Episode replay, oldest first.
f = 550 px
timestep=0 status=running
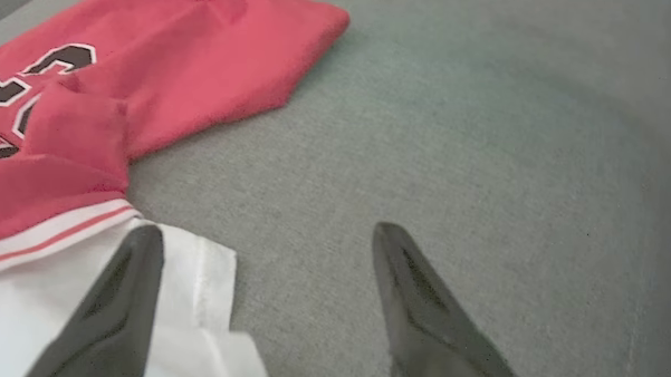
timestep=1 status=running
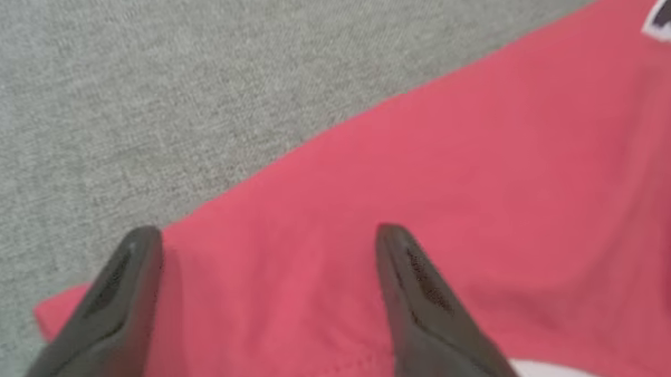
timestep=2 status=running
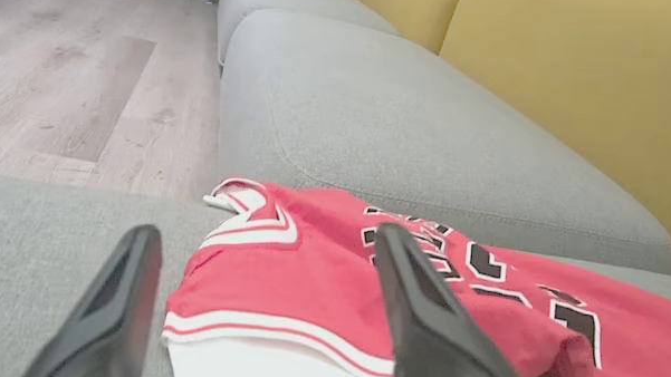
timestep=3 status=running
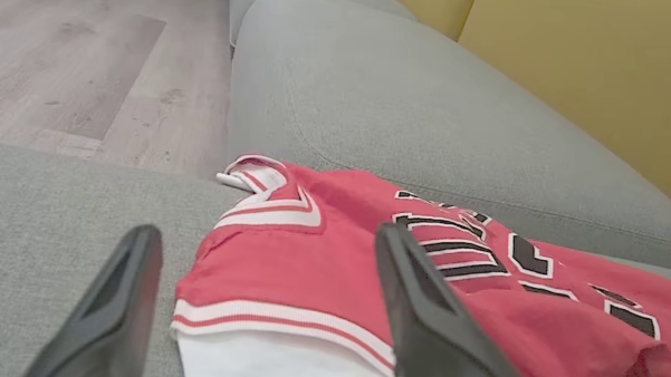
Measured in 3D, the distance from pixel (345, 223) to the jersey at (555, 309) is 5 inches.
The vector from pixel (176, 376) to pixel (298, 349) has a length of 2 inches.
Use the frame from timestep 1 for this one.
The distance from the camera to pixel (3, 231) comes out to 5 inches.
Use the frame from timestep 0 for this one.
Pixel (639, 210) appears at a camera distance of 11 inches.
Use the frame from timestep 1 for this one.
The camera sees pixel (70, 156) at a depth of 5 inches.
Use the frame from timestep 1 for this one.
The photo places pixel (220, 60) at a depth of 6 inches.
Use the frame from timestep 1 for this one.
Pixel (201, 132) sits 6 inches from the camera.
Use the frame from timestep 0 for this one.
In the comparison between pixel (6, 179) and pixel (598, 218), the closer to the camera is pixel (6, 179).
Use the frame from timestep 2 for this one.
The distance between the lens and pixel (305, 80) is 34 inches.
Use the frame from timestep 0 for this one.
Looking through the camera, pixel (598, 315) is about 9 inches away.
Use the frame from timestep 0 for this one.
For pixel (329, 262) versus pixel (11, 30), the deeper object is pixel (11, 30).
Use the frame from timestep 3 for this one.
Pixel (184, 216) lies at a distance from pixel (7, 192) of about 4 inches.
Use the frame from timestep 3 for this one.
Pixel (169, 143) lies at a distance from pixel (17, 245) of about 39 inches.
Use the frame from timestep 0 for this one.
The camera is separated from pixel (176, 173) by 10 inches.
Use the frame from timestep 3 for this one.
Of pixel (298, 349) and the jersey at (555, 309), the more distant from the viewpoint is the jersey at (555, 309).
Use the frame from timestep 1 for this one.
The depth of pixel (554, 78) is 6 inches.
